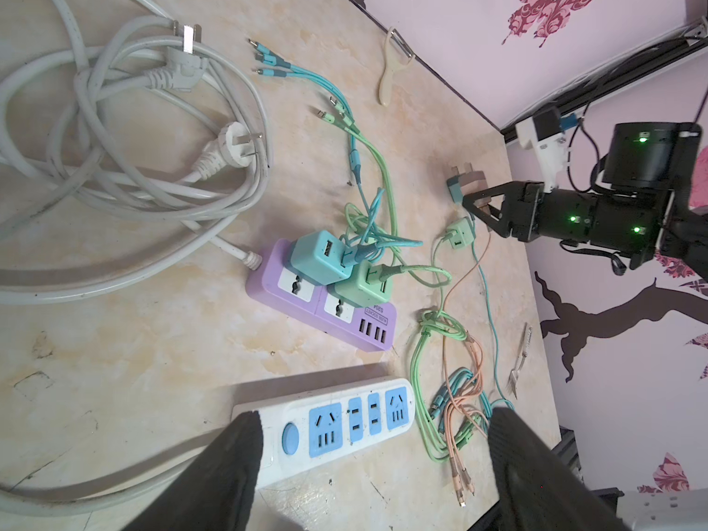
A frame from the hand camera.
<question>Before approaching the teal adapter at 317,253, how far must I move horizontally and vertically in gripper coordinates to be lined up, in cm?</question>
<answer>Left: 4.0 cm, then down: 2.0 cm.</answer>
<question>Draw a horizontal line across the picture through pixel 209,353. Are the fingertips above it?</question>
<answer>No.</answer>
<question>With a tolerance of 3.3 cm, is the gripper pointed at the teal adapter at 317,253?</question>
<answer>No.</answer>
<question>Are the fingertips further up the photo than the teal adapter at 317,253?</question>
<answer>No.</answer>
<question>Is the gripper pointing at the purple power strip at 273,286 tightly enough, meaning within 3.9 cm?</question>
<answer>No.</answer>
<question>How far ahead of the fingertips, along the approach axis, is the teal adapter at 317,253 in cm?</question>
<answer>Approx. 15.0 cm.</answer>
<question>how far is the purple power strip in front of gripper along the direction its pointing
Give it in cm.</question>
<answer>Approx. 15.6 cm.</answer>
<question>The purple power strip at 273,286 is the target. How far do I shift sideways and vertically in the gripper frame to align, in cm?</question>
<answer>Left: 7.9 cm, then down: 5.2 cm.</answer>
